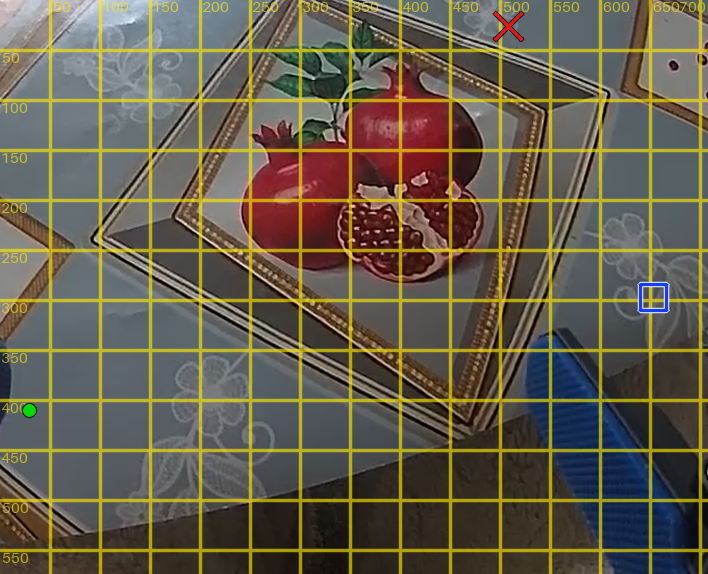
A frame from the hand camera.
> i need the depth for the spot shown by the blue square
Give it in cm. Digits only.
18.4
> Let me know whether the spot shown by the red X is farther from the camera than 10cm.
yes
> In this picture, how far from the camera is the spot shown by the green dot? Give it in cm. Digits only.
17.0
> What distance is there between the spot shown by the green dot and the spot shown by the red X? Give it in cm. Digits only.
21.5
